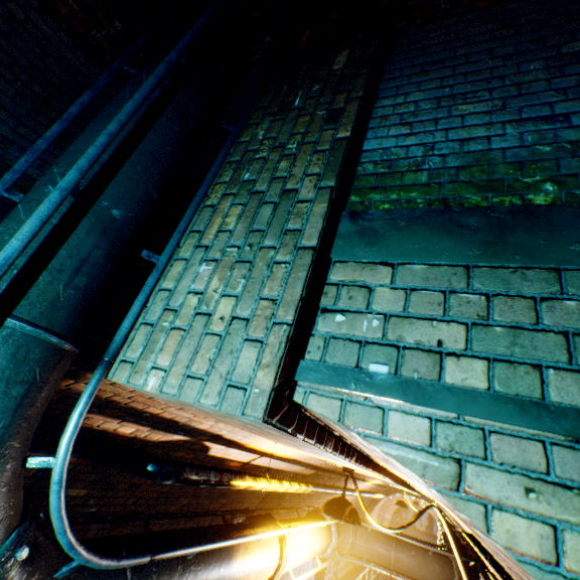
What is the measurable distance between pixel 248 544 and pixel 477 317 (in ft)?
8.86

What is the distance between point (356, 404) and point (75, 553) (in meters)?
1.25

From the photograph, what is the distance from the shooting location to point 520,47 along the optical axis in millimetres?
1684

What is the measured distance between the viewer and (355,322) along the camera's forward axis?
1.21m

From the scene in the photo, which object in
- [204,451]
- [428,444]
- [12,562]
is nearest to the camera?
[428,444]

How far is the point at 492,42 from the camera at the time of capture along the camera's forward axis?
1.78 meters

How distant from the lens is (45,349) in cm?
116

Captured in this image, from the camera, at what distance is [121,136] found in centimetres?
145

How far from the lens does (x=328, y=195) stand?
1444mm

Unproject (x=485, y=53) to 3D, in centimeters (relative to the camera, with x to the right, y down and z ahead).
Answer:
(109, -131, 176)

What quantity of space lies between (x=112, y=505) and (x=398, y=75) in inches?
173

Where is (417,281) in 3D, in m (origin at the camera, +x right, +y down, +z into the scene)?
(0.48, -0.03, 1.21)

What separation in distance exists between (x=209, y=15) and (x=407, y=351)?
76.9 inches

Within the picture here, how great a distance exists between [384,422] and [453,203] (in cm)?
93

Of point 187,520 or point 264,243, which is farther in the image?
point 187,520

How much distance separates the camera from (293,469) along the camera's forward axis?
5.54m

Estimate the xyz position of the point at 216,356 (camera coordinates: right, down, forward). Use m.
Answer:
(-0.27, 0.25, 1.21)

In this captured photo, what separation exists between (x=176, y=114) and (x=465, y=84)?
59.8 inches

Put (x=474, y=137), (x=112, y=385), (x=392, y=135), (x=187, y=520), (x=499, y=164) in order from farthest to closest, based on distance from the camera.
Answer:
(x=187, y=520) → (x=112, y=385) → (x=392, y=135) → (x=474, y=137) → (x=499, y=164)

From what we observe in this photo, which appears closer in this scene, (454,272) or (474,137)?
(454,272)

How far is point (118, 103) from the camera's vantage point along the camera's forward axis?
1540 mm

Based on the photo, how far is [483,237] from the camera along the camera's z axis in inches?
46.5

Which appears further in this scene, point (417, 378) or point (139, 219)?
point (139, 219)
